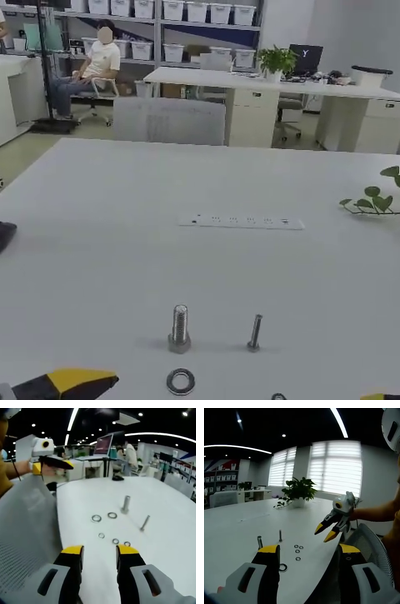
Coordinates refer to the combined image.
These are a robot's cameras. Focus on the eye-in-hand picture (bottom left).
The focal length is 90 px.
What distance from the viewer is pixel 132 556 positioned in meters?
0.07

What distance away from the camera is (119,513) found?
0.32 metres

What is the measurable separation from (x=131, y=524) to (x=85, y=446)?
4960mm

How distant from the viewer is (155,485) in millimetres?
692

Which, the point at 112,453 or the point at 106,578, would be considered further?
the point at 112,453

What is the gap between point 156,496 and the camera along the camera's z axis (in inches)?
18.92

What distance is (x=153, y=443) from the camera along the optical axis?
2.42m

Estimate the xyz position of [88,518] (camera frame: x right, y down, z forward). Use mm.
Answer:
(-33, 43, 286)

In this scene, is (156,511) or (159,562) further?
(156,511)

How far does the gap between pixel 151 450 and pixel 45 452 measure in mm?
4127

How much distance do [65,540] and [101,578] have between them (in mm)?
133

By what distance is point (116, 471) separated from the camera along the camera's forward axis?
235.3 centimetres

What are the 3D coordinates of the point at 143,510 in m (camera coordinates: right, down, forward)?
(0.200, 0.018, 0.340)

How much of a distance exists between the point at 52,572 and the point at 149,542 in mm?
251

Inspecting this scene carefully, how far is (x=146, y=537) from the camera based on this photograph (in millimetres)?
222

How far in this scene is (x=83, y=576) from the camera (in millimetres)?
135

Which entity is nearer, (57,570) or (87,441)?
(57,570)
